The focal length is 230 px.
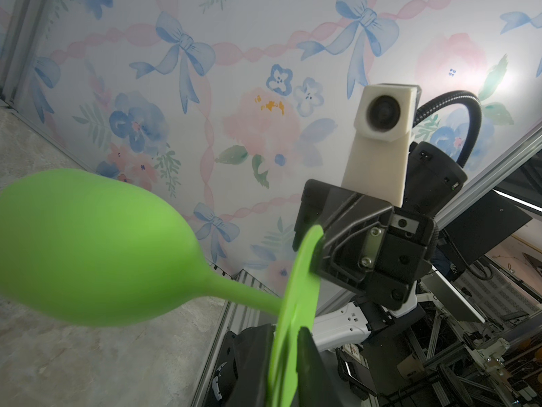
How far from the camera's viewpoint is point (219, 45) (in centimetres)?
52.7

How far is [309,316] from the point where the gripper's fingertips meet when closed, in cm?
2.8

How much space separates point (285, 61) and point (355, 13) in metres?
0.164

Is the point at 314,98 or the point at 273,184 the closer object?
the point at 314,98

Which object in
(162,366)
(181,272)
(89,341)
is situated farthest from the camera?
(162,366)

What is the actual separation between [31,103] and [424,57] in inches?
37.29

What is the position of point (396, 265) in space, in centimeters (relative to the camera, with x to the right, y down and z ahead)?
(9.2, 4.3, 16.1)

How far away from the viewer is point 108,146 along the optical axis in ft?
2.103

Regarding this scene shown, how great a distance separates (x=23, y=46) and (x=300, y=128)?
0.655 m

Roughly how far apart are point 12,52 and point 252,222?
65.4 centimetres

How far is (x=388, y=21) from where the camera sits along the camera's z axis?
462mm

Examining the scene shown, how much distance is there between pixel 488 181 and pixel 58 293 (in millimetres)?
777

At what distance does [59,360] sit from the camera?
32.5cm

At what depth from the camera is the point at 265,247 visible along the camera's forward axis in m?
0.684

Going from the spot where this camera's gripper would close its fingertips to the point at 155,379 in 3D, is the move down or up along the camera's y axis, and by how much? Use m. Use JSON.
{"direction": "down", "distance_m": 0.216}

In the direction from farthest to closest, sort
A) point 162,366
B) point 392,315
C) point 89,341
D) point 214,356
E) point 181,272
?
point 214,356 > point 392,315 > point 162,366 > point 89,341 > point 181,272

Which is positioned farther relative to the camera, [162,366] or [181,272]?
[162,366]

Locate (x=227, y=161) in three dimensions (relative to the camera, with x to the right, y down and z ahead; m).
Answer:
(-0.113, -0.102, 0.609)

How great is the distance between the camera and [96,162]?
66.1 cm

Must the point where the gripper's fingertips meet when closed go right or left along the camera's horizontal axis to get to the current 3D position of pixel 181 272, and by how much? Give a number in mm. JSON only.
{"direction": "left", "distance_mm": 49}

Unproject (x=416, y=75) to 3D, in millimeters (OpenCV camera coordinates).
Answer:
(320, -262, 486)

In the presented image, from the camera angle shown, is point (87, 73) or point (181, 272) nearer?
point (181, 272)

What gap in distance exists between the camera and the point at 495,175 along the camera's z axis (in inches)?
20.83

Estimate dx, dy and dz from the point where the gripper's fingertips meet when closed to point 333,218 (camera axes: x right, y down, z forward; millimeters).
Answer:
(33, -44, 44)

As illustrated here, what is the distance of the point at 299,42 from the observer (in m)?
0.499

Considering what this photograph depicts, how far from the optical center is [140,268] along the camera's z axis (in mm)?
111

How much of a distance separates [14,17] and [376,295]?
845 millimetres
